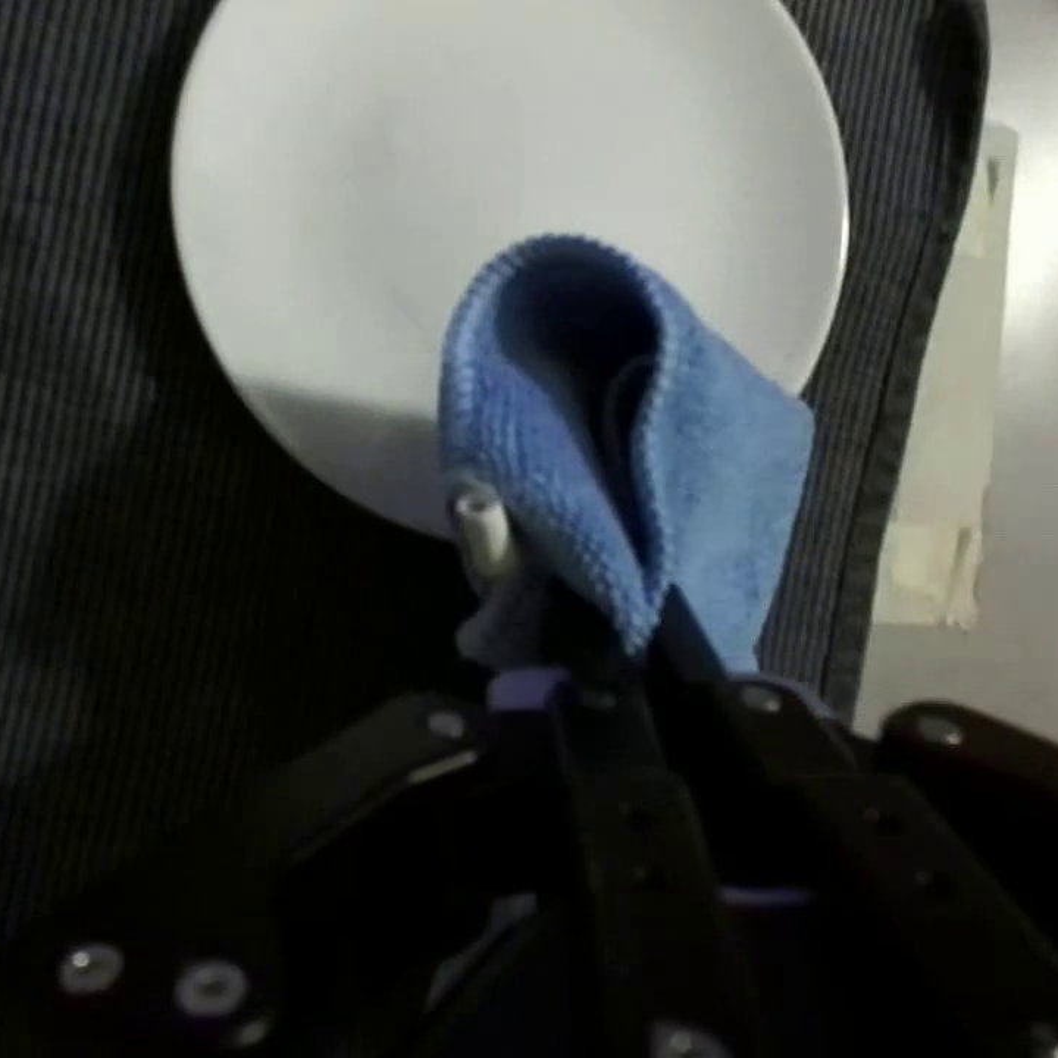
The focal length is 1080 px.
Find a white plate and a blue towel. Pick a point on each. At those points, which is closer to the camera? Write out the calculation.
White plate: pixel (413, 130), depth: about 21.5 cm
Blue towel: pixel (616, 423), depth: about 15.1 cm
Depths: 15.1 < 21.5
Closer to the camera: blue towel
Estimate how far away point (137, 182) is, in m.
0.209
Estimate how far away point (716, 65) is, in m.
0.222
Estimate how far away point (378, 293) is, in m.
0.212
